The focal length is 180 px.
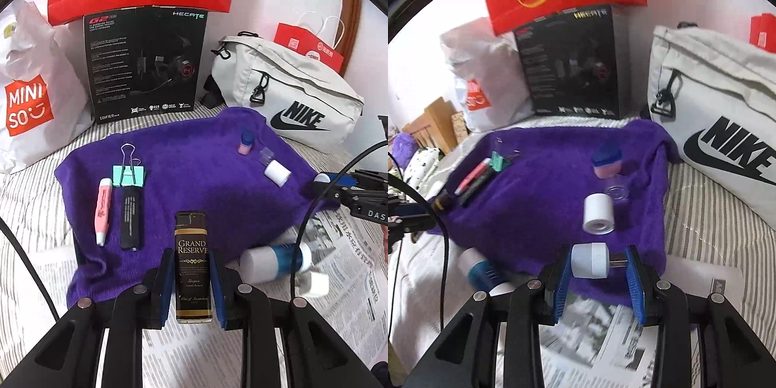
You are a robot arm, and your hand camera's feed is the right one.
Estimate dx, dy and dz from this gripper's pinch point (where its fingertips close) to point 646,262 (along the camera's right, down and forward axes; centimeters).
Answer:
(3.5, 0.9, 0.0)

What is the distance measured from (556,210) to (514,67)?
0.344 m

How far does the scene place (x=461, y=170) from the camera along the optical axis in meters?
0.282

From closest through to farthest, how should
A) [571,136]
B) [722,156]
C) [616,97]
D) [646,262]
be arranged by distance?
[646,262] < [722,156] < [571,136] < [616,97]

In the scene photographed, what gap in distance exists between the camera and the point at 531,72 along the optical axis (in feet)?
1.057

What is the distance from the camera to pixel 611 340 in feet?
0.383

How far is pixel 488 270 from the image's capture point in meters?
0.150

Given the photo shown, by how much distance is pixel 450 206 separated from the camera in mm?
252

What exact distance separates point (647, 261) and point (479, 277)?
0.150 m

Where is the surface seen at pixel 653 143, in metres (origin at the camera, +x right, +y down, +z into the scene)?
(0.089, -0.064, 0.213)

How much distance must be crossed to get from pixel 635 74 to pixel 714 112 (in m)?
0.237

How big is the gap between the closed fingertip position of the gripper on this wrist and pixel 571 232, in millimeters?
68

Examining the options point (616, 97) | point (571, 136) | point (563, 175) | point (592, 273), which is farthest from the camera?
point (616, 97)

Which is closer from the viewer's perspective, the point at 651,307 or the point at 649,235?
the point at 651,307

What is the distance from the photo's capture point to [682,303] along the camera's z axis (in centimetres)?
5.5

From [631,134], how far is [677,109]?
0.074 meters

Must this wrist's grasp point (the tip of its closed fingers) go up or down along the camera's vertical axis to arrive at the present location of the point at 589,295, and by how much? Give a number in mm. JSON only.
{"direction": "down", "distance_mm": 46}

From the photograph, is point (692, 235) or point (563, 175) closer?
point (692, 235)

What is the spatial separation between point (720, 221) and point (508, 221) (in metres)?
0.256

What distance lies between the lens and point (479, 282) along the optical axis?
0.450 feet

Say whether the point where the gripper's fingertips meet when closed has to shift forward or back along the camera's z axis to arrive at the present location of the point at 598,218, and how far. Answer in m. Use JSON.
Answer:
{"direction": "forward", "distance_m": 0.037}

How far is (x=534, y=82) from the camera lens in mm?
343

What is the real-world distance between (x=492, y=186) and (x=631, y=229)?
0.214 m

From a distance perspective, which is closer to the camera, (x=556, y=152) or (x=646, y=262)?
(x=646, y=262)

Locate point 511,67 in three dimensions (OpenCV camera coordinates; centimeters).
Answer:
(-16.3, -27.9, 31.3)

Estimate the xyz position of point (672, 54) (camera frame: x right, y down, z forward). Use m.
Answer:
(0.109, -0.183, 0.163)

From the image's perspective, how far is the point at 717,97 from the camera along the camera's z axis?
0.462 feet
